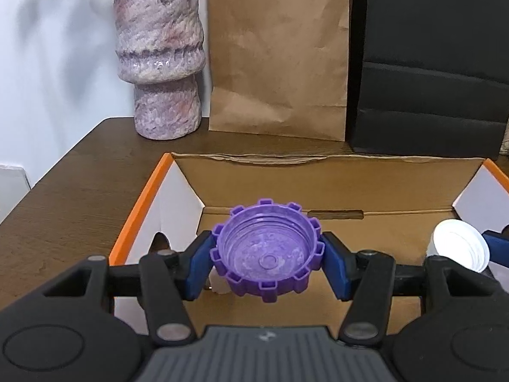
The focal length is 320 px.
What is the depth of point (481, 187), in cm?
28.2
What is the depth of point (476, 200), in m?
0.285
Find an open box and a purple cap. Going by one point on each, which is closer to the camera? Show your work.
Open box: at (314, 191), depth ≈ 31.2 cm
Purple cap: at (266, 251), depth ≈ 14.7 cm
Comparison: 14.7 < 31.2
Closer to the camera: purple cap
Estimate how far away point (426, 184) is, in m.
0.305
